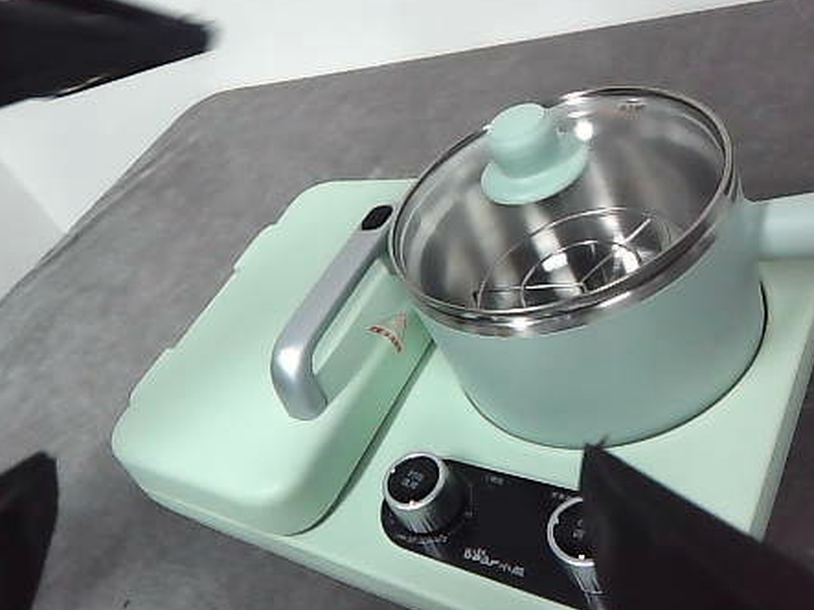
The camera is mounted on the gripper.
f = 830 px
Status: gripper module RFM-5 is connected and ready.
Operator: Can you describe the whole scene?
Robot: A pale green cooking appliance sits on a grey table, with a matching pot on its right side and a closed section with a silver handle on its left. A black panel with round knobs is at the front, and a wire rack can be seen inside the pot through its clear lid. Dark gripper parts show at the edges of the view.
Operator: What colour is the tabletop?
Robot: The tabletop is grey.
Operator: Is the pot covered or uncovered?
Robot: The pot is covered with its lid.
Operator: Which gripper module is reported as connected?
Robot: The connected gripper module is RFM-5.
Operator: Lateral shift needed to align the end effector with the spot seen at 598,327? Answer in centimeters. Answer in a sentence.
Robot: Compared with the fingertips, the spot seen at 598,327 sits off to the side by 11.1 centimeters right.
